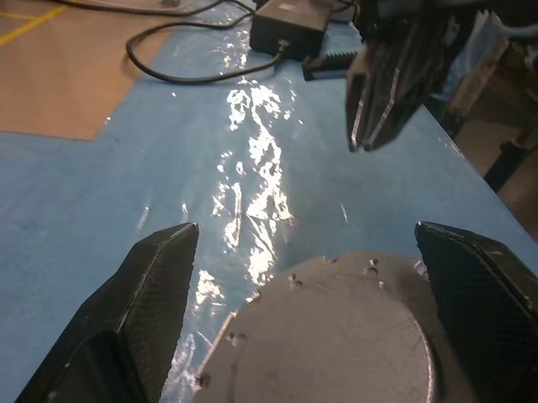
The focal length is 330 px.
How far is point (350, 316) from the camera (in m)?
0.095
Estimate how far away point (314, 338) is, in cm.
9.2
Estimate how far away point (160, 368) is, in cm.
7.3
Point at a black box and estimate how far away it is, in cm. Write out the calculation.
Position in the image: (286, 29)
Endpoints: (253, 18), (324, 34)
Size in pixels = sqrt((324 - 253)^2 + (34 - 18)^2) = 73 px
Physical size: about 8.9 cm
Distance from the camera = focal length * physical size / size in pixels = 330 * 8.9 / 73 = 40.2 cm
